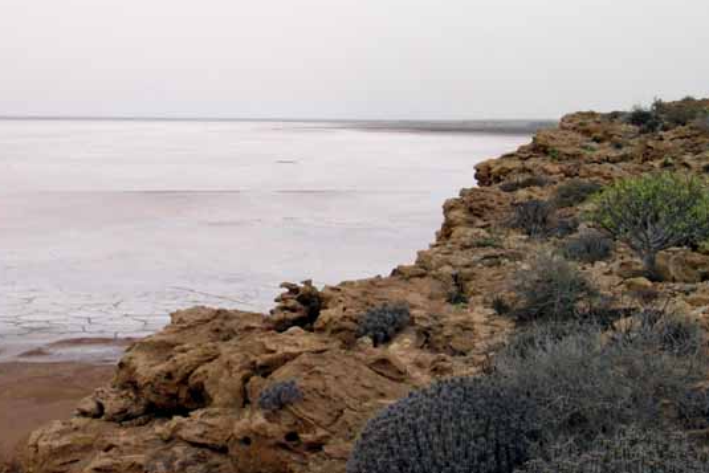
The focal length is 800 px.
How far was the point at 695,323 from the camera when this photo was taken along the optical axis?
615 centimetres

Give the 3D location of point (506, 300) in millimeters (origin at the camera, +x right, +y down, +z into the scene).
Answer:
(1458, 606, 7974)

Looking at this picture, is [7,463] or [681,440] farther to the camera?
[7,463]

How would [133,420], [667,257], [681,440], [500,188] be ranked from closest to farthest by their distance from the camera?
1. [681,440]
2. [133,420]
3. [667,257]
4. [500,188]

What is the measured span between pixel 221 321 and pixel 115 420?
1.41m

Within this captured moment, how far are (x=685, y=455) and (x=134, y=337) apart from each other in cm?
933

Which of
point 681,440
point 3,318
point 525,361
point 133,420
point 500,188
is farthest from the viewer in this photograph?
point 500,188

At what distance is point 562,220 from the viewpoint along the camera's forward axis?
1147cm

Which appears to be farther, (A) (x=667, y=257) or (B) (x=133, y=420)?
(A) (x=667, y=257)

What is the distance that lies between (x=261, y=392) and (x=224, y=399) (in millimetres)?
681

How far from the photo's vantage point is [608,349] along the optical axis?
5301mm

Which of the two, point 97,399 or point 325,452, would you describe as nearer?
point 325,452

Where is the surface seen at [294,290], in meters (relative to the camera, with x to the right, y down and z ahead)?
(-0.60, 0.54, 8.05)

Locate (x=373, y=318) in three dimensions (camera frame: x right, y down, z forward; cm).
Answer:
(16, 74, 739)

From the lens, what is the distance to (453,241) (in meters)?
11.3

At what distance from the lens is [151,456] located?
6.17m

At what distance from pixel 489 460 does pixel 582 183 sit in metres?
9.38

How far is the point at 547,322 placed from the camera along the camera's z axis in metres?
6.93

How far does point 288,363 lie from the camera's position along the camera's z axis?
254 inches

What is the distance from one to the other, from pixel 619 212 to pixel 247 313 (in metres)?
4.29

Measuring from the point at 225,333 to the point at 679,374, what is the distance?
4.18 meters

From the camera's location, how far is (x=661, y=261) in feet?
29.7

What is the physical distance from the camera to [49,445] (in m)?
6.64
